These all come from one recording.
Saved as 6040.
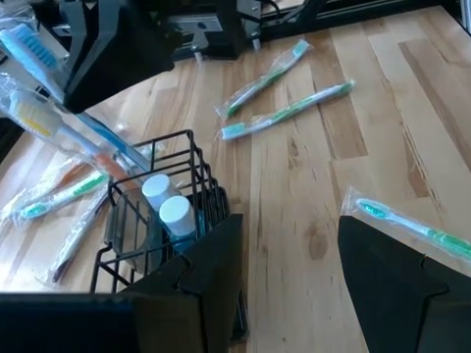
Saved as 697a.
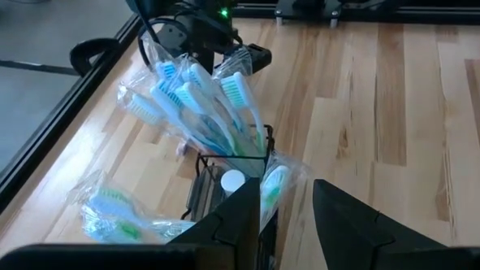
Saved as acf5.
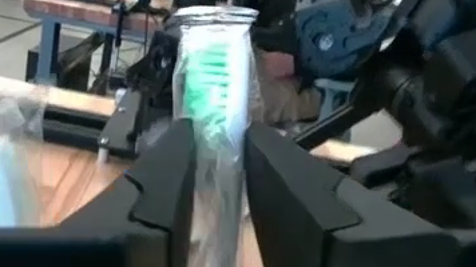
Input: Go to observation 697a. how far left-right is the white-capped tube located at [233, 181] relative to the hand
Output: Best guess: 1.4 in to the left.
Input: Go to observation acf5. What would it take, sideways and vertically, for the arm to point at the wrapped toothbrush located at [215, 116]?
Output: Move 0.1 in to the left and 0.4 in up.
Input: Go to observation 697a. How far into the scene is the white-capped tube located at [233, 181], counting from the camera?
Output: Depth: 9.6 in.
